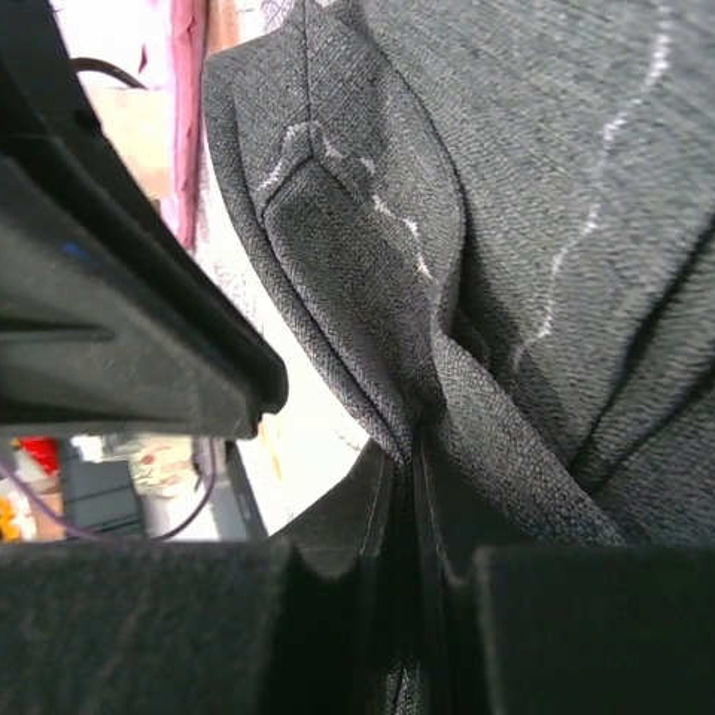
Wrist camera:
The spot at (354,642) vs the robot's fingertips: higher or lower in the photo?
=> The spot at (354,642) is lower in the photo.
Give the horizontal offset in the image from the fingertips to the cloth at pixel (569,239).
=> 2.7 cm to the right, approximately.
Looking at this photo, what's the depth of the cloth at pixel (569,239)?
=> 9.4 cm from the camera.
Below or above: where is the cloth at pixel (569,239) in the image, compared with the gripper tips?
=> The cloth at pixel (569,239) appears above the gripper tips in the image.
